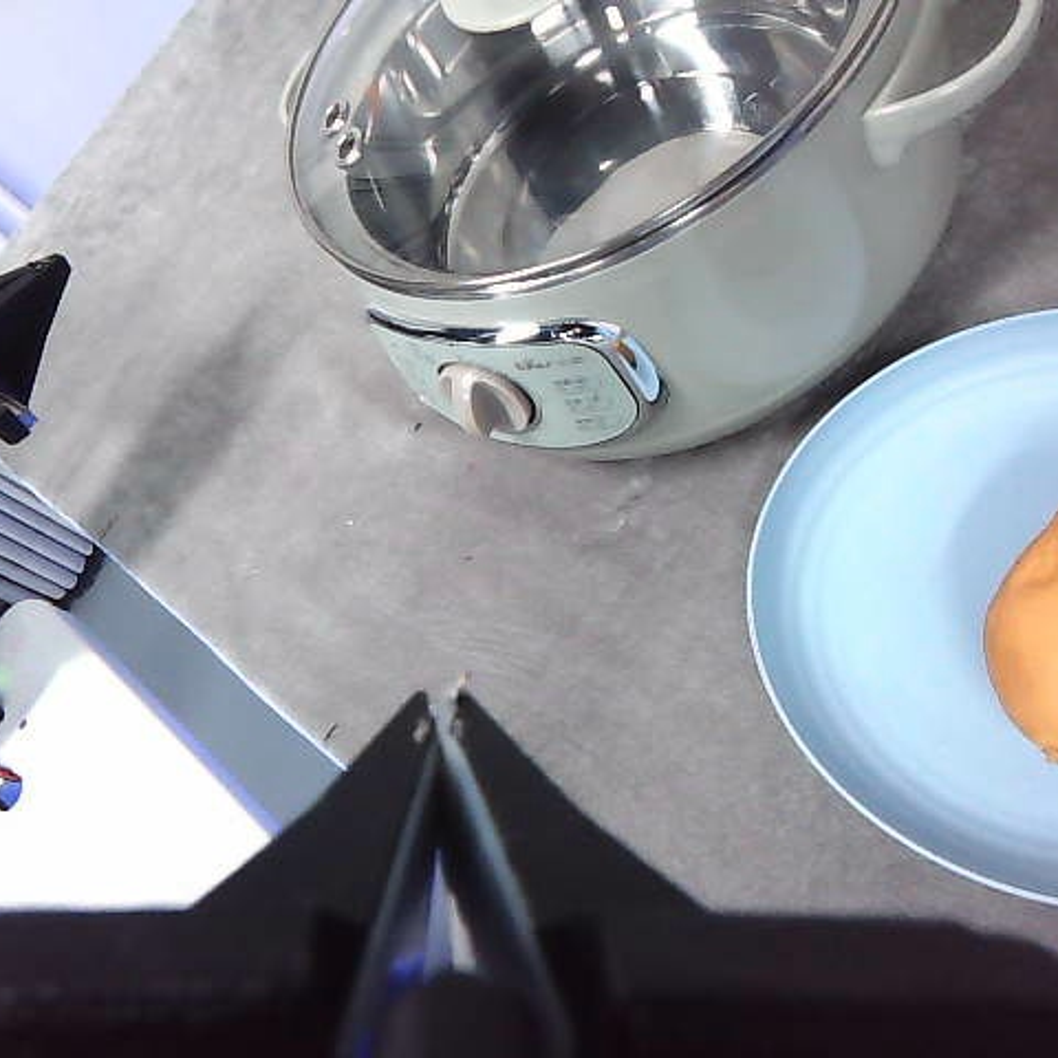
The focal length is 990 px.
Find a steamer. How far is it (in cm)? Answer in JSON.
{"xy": [686, 329], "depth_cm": 33.5}
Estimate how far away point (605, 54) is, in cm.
45.5
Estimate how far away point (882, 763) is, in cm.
32.6
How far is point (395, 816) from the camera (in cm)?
9.5
